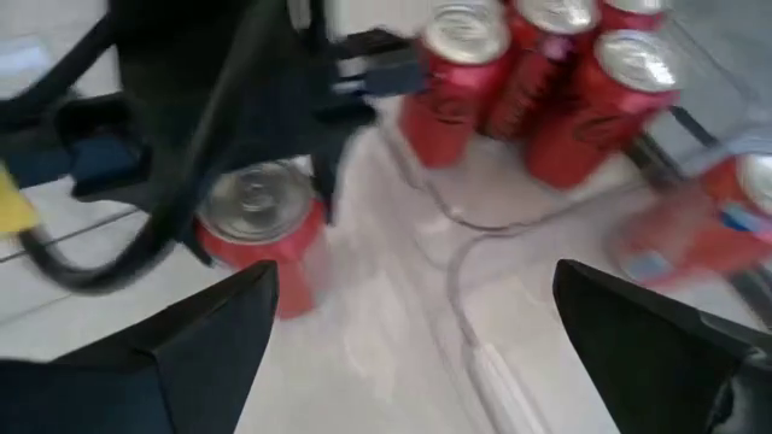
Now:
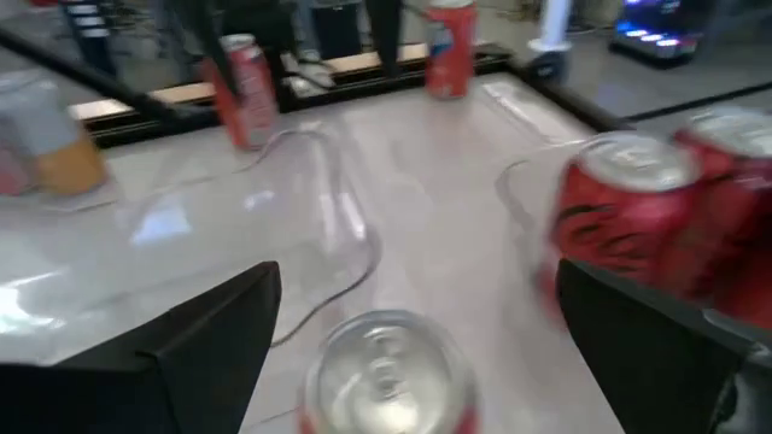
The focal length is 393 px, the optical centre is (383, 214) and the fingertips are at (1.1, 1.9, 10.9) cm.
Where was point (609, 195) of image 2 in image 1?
[440, 66]
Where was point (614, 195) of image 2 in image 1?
[443, 66]
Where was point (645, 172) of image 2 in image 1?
[470, 46]
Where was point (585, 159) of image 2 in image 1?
[428, 31]
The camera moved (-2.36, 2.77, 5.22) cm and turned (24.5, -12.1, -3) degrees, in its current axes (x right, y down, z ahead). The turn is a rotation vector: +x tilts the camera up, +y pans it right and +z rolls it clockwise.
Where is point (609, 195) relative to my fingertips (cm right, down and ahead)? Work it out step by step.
Match in image 1: (440, 66)
Lens distortion: small
Corrected for the turn = (440, 66) rotated by (-24.5, 12.1, 3) degrees = (527, 243)
Parallax in x = 527 − 609 = -82 px
Pixels from centre = 527 − 383 = 144 px
Depth = (focal length × move right − pixels from centre × move ahead) ÷ parallax = (393 × (-2.36) − 144 × 5.22) ÷ (-82) = (-927.48 − 751.68) ÷ (-82) = -1679.16 ÷ (-82) = 20.5 cm
Right of the camera = (x − centre x) × depth ÷ focal length = (609 − 383) × 20.5 ÷ 393 = 11.8 cm
Down from the camera = (y − centre y) × depth ÷ focal length = (195 − 214) × 20.5 ÷ 393 = -1.0 cm
Offset = (right, down, depth) − fingertips = (11.8, -1.0, 20.5) − (1.1, 1.9, 10.9) = (10.7, -2.9, 9.6) cm
Between the fingers? no
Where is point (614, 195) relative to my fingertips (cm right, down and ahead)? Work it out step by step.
Match in image 1: (443, 66)
Lens distortion: small
Corrected for the turn = (443, 66) rotated by (-24.5, 12.1, 3) degrees = (530, 243)
Parallax in x = 530 − 614 = -84 px
Pixels from centre = 530 − 383 = 147 px
Depth = (focal length × move right − pixels from centre × move ahead) ÷ parallax = (393 × (-2.36) − 147 × 5.22) ÷ (-84) = (-927.48 − 767.34) ÷ (-84) = -1694.82 ÷ (-84) = 20.2 cm
Right of the camera = (x − centre x) × depth ÷ focal length = (614 − 383) × 20.2 ÷ 393 = 11.9 cm
Down from the camera = (y − centre y) × depth ÷ focal length = (195 − 214) × 20.2 ÷ 393 = -1.0 cm
Offset = (right, down, depth) − fingertips = (11.9, -1.0, 20.2) − (1.1, 1.9, 10.9) = (10.8, -2.9, 9.3) cm
Between the fingers? no
